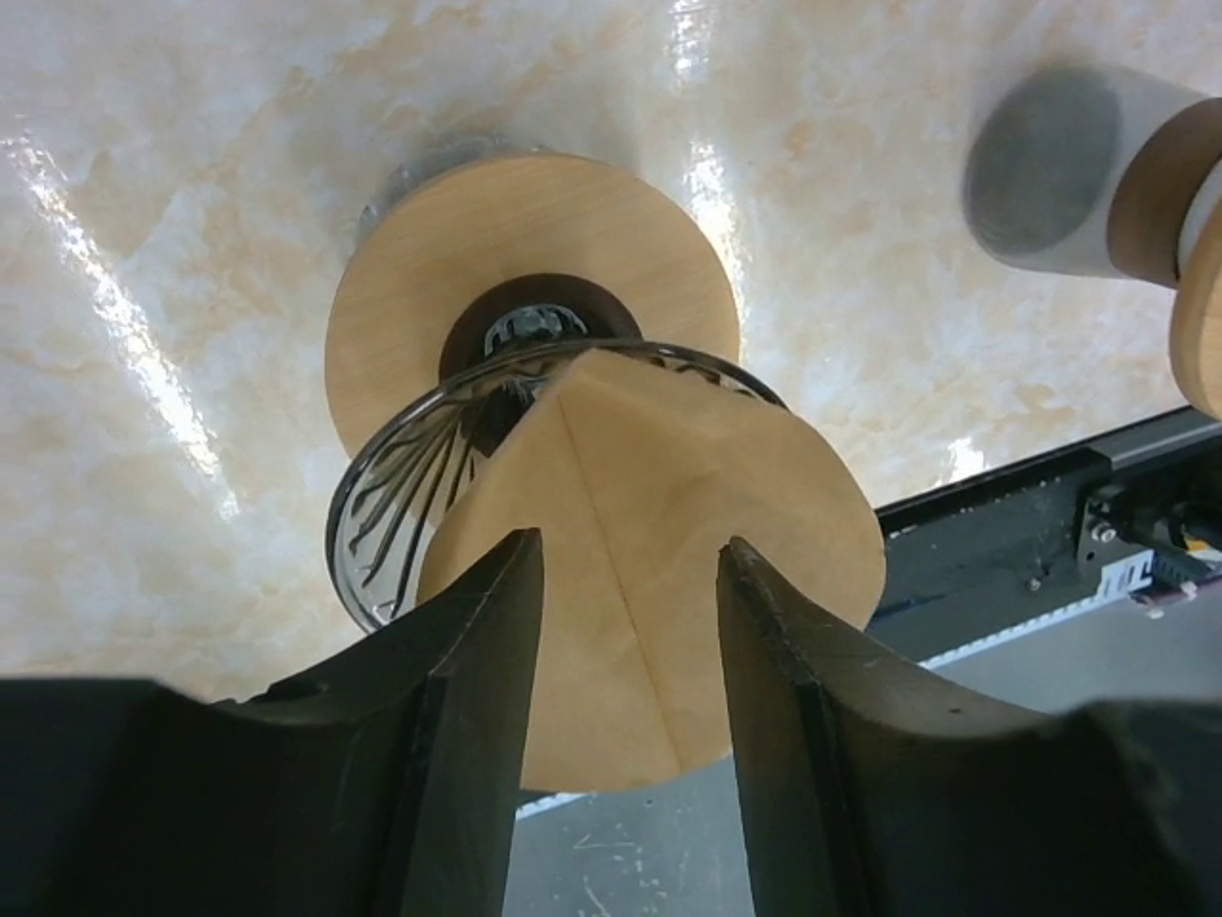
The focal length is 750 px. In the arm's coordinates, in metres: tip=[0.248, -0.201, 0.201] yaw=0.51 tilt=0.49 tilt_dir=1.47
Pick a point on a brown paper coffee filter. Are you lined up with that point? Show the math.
Brown paper coffee filter: at (638, 463)
Where the gripper would land: (625, 555)
Gap right in the picture: about 0.001 m
Gap up in the picture: about 0.022 m
Picture right, in the arm's axes = (cos(yaw), sin(yaw)) = (cos(0.51), sin(0.51)) = (0.873, 0.488)
Picture up, in the arm's axes = (-sin(yaw), cos(yaw)) = (-0.488, 0.873)
Move = gap right * picture right + gap up * picture up = 0.001 * (0.873, 0.488) + 0.022 * (-0.488, 0.873) = (-0.010, 0.020) m
Goal = tip + move = (0.248, -0.201) + (-0.010, 0.020) = (0.238, -0.181) m
Distance to move = sqrt((-0.010)^2 + 0.020^2) = 0.022 m
Lined up (within 0.02 m)? 0.022 >= 0.02, so no
